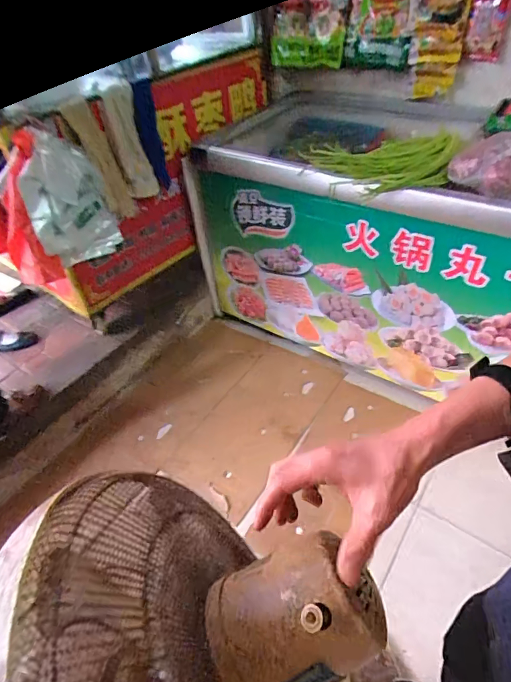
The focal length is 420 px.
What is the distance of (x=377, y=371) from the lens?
1.607 metres

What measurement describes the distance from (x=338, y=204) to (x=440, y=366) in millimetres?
639

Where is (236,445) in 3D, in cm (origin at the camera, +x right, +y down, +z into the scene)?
(-7.0, 38.3, 154.2)

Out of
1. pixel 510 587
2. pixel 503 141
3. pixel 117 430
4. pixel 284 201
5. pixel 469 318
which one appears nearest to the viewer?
pixel 510 587

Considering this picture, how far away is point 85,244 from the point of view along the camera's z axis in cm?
137.2

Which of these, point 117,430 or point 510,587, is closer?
point 510,587

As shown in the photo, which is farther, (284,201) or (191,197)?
(191,197)

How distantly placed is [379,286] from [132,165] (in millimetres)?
915

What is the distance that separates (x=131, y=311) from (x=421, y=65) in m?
1.359

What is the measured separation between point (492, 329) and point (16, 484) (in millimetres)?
1564

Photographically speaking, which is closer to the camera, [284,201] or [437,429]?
[437,429]

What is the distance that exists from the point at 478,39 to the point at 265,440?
1.449m

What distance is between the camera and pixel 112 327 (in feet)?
5.588

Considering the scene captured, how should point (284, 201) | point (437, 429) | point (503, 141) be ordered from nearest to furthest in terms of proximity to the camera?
point (437, 429), point (503, 141), point (284, 201)

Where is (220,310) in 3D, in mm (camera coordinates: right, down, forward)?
(-161, -139, 1918)

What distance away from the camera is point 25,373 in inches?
62.98

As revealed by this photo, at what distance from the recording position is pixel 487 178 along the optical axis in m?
1.053

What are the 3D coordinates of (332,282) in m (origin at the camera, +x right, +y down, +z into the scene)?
(0.273, -0.206, 1.478)

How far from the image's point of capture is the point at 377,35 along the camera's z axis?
1352 millimetres

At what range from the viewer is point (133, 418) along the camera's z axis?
1.589 m

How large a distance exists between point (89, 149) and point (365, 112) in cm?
101.7

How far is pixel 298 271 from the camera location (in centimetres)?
154.1

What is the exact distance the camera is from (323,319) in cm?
160.8
